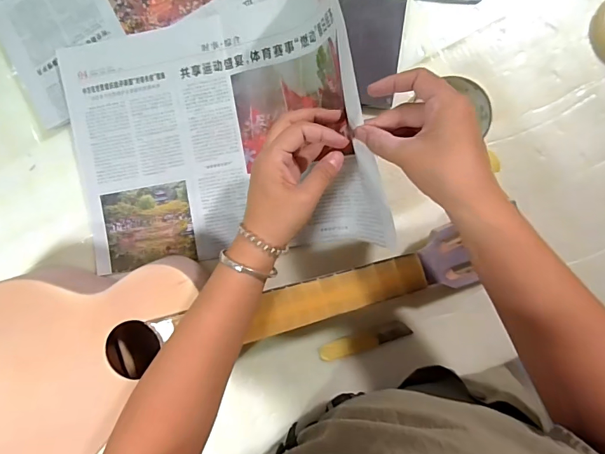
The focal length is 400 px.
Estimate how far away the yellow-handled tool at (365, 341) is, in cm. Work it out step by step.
Edges: (319, 357), (407, 326)
Physical span parallel to the image plane: about 10.3 cm
Span in pixels = sqrt((407 - 319)^2 + (357 - 326)^2) = 93 px
Depth = focal length * physical span / span in pixels = 400 * 10.3 / 93 = 44.3 cm
